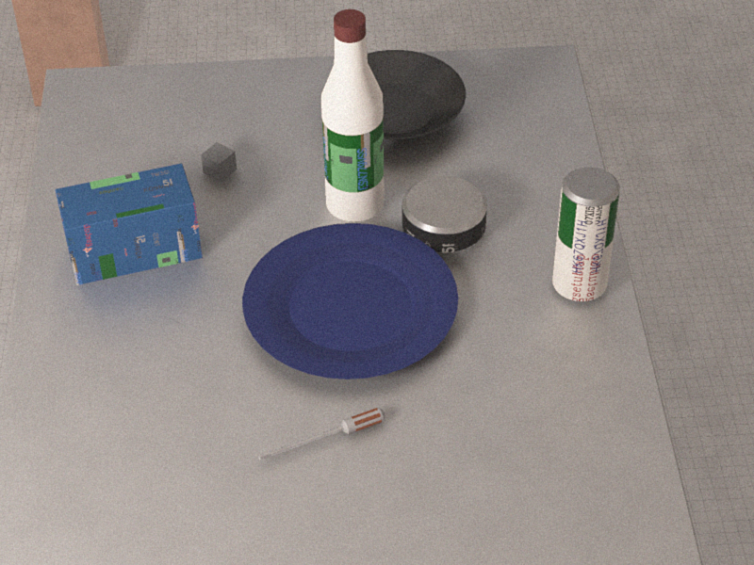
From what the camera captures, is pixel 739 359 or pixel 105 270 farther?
pixel 739 359

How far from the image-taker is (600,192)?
1410 mm

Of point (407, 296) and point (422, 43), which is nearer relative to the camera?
point (407, 296)

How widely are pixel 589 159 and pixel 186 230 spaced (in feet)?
1.44

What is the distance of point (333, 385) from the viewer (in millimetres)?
1429

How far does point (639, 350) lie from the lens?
4.771 feet

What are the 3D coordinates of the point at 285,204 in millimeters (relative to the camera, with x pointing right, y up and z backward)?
(-95, 80, -1601)

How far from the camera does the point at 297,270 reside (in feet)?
5.00

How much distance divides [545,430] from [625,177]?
4.796ft

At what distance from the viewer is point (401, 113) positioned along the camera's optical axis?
169.5 centimetres

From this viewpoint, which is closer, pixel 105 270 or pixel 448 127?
pixel 105 270

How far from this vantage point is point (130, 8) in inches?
124.43

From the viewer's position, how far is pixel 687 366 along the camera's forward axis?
2468mm

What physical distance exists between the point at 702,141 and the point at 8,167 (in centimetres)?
127.3

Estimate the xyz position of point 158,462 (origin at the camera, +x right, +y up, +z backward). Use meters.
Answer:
(-0.193, -0.159, -1.369)

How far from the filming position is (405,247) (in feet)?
5.04

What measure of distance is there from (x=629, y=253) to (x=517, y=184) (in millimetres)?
1069
